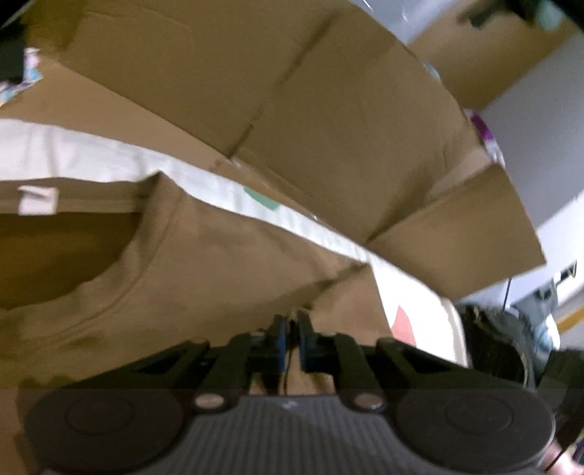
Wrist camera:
[INFO] the collar at 120,278 distance from viewpoint: 13.0 cm
[INFO] the surface at 451,371 / the surface at 232,106 distance: 28.8 cm
[INFO] the surface at 196,240 depth value: 17.6 cm
[INFO] depth to the surface at 466,140: 23.5 cm
[INFO] further back: the surface at 158,320 or the surface at 173,74: the surface at 173,74
[INFO] farther from viewpoint the surface at 451,371 vs the surface at 232,106: the surface at 232,106
